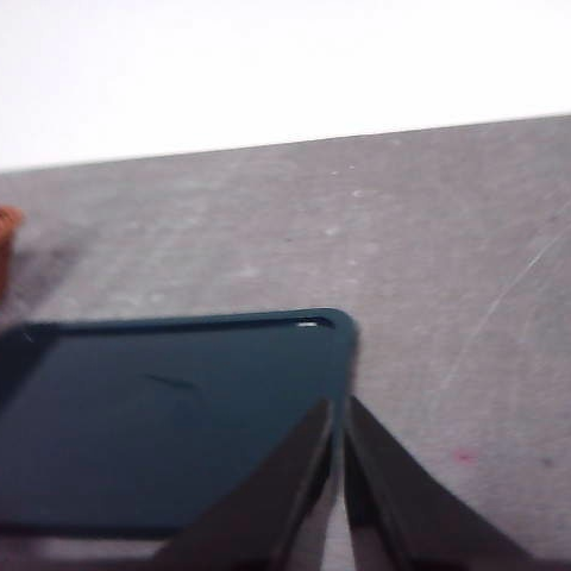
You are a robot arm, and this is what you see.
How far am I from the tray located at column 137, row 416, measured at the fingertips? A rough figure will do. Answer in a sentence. The gap between the jaw tips and the tray located at column 137, row 416 is about 23 centimetres.
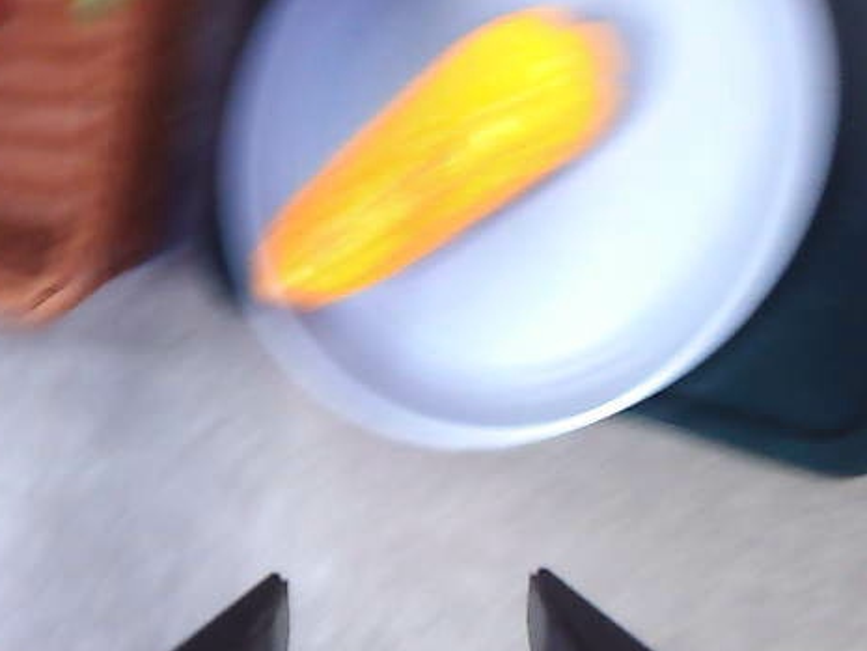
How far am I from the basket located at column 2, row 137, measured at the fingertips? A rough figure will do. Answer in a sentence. The gap between the jaw tips and the basket located at column 2, row 137 is about 39 centimetres.
